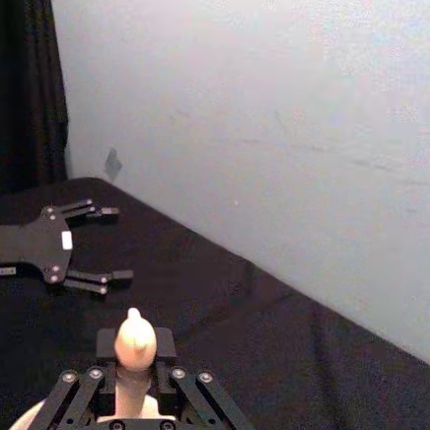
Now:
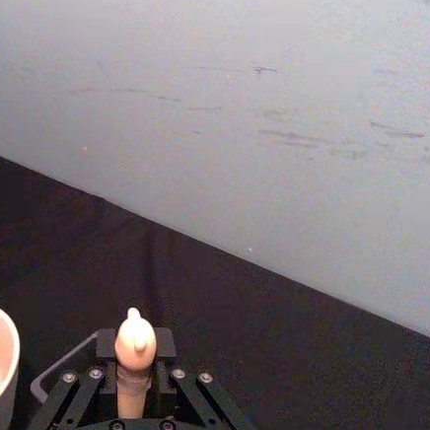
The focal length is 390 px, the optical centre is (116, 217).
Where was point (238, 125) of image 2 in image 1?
out of view
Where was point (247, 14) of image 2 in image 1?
out of view
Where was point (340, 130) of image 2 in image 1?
out of view
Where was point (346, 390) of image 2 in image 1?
out of view
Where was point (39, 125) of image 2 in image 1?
[184, 171]
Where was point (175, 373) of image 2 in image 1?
on the gripper
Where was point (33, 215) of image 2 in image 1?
[171, 270]
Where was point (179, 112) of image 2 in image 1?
[383, 183]
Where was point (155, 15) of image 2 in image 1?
[371, 66]
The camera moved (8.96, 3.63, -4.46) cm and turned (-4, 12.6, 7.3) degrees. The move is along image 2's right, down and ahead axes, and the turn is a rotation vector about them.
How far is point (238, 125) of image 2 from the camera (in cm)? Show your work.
In image 1: out of view, so can't triangulate
Depth ≈ 41.4 cm
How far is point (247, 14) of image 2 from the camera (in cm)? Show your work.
In image 1: out of view, so can't triangulate
Depth ≈ 36.1 cm
